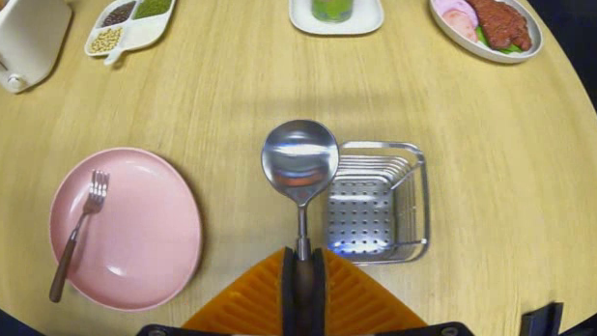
Q1. Depth reading at the pink plate at <142, 238>?
A1. 12.4 in

Q2. what is distance of pixel <324, 226> to the camera
A2. 12.2 in

Q3. Say the depth of pixel <349, 70>.
A3. 14.9 in

Q4. Quick one: pixel <94, 55> or pixel <408, 280>, which is farther out from the camera?
A4. pixel <94, 55>

